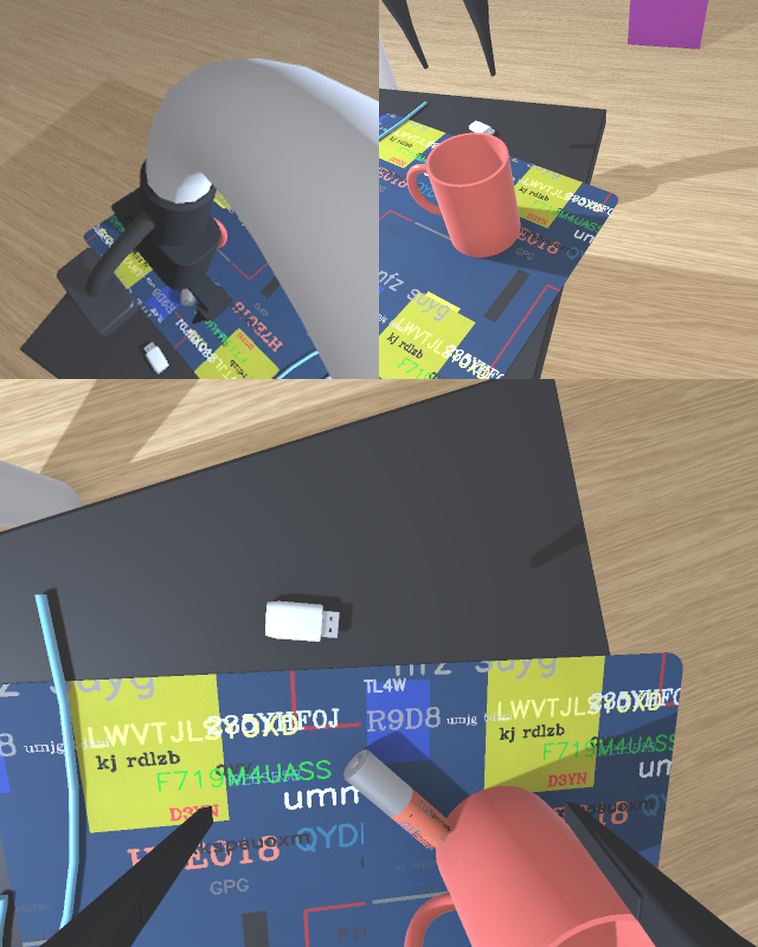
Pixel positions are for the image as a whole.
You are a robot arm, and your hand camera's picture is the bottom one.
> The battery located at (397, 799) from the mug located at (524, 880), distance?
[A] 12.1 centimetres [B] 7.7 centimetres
B
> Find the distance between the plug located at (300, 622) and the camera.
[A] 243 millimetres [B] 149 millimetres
A
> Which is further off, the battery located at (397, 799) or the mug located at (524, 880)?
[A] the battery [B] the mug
A
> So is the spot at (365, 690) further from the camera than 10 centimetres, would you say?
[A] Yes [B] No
A
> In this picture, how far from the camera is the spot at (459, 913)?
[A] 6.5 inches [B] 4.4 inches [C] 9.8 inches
C
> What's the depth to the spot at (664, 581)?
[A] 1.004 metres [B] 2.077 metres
A
